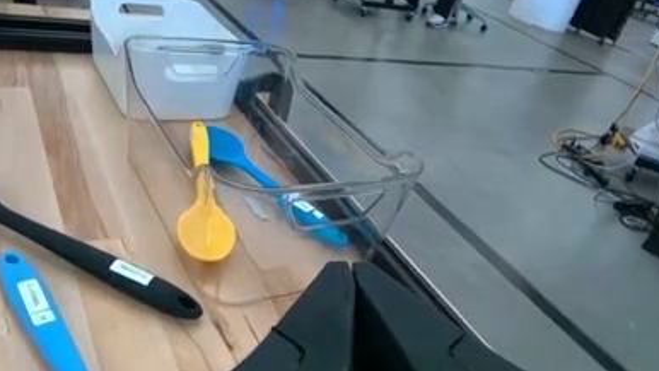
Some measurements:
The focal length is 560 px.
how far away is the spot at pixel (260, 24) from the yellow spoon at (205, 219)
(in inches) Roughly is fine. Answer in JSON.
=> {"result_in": 145}
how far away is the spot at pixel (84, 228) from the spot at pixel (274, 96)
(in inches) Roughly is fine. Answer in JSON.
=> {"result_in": 13}
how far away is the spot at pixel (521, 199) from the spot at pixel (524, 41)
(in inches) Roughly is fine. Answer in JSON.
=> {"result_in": 126}
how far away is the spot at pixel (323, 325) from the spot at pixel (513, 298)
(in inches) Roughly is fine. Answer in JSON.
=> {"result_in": 83}
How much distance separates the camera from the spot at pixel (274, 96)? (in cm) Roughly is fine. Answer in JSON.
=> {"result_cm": 68}
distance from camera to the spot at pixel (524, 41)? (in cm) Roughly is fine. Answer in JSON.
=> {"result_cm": 544}
